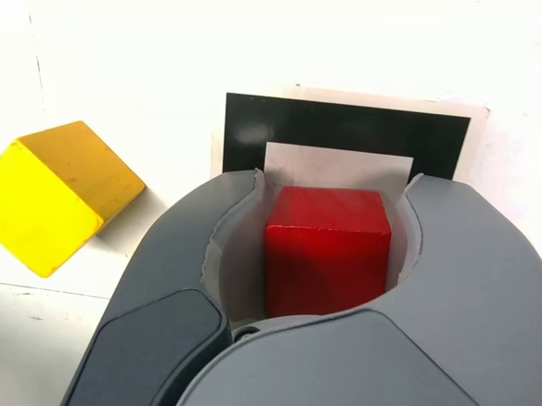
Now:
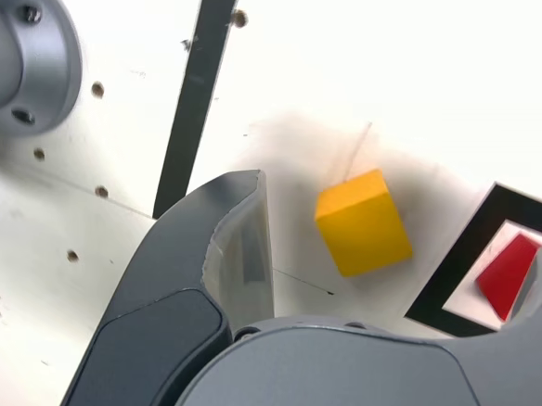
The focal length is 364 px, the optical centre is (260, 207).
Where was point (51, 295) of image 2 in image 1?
out of view
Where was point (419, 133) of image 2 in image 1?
[100, 56]
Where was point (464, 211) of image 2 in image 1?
[210, 144]
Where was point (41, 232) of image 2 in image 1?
out of view
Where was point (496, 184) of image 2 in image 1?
[228, 94]
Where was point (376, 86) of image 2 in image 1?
[16, 7]
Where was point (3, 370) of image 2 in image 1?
out of view
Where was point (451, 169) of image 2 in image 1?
[164, 91]
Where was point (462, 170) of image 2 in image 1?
[177, 88]
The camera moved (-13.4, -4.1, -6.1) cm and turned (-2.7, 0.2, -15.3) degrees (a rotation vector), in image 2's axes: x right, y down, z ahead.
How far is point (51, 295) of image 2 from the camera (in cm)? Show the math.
Match in image 1: out of view, so can't triangulate
Depth by eye ≈ 30.6 cm
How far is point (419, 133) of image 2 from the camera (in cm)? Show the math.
Match in image 1: (100, 56)
Lens distortion: small
With the camera's turn undone = (100, 56) rotated by (2.7, -0.2, 15.3) degrees = (144, -3)
Shift in x = 144 - 419 = -275 px
Pixels from centre = 144 - 260 = -116 px
Depth = (focal length × move right - pixels from centre × move ahead) / shift = (364 × (-13.4) - (-116) × (-6.1)) / (-275) = (-4877.6 - 707.6) / (-275) = -5585.2 / (-275) = 20.3 cm
